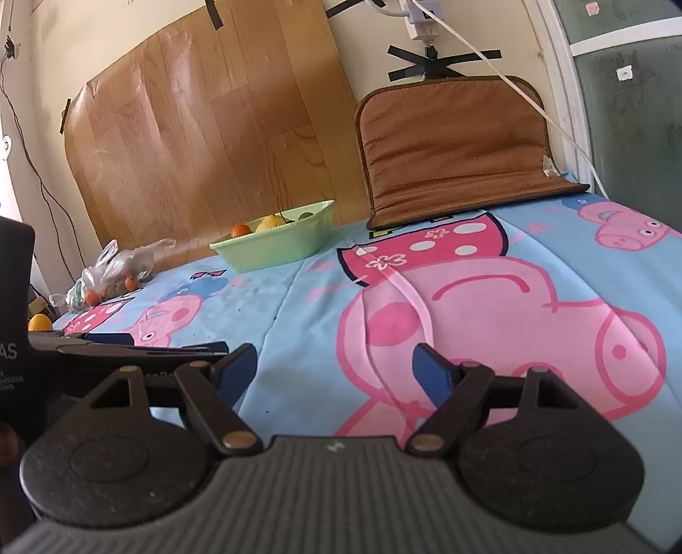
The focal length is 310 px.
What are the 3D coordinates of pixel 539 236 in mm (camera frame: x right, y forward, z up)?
(209, 273, 37)

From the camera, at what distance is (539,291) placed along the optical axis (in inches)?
7.87

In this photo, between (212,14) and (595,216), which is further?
(212,14)

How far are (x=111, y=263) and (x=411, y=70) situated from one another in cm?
73.2

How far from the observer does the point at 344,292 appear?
11.48 inches

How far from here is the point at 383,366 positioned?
19.1 cm

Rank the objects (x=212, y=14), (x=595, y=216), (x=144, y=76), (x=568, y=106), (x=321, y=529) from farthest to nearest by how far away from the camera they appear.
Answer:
(x=144, y=76) > (x=212, y=14) > (x=568, y=106) > (x=595, y=216) > (x=321, y=529)

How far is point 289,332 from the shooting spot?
255mm

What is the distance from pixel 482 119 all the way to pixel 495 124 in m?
0.03

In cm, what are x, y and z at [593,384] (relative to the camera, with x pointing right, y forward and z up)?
(13.7, 11.8, -5.8)

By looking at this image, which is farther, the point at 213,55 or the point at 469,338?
the point at 213,55

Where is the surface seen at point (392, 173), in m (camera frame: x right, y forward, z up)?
(0.108, 0.556, 0.182)

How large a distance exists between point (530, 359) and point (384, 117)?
49.2 centimetres

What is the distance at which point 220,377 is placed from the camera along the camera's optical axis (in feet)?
0.30

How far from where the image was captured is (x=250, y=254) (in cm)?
43.1

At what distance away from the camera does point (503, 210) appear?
1.235 feet

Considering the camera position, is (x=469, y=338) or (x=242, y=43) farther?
(x=242, y=43)

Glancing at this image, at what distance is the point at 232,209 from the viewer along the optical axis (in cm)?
64.5

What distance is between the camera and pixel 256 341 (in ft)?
0.85

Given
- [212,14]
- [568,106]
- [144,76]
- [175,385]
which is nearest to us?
[175,385]

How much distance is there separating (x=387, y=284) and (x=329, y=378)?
11.5 cm

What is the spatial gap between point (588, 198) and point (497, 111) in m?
0.25

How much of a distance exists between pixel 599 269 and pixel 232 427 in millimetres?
271
